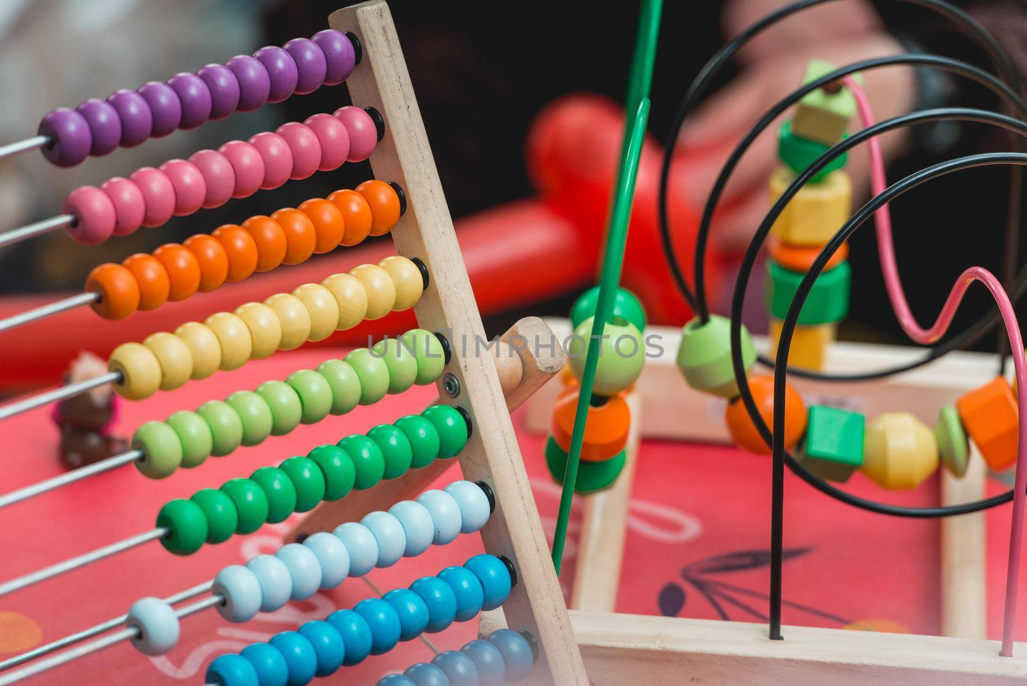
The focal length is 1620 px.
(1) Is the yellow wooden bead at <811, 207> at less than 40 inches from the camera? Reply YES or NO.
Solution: YES
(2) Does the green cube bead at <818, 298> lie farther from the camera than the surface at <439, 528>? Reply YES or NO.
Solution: YES
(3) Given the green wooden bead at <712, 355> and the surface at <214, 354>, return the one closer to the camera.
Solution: surface at <214, 354>
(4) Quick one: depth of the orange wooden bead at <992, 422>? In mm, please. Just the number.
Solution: 407
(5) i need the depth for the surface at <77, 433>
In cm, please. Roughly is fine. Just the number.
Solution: 47
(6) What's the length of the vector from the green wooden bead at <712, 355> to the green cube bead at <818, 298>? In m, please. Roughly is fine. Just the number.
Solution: 0.06
